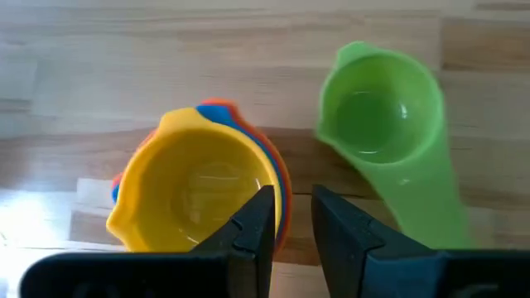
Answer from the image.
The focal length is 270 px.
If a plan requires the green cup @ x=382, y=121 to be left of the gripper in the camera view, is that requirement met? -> no
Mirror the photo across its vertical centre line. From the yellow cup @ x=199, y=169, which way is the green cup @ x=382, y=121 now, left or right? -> left
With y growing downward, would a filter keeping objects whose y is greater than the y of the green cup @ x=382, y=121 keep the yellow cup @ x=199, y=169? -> yes
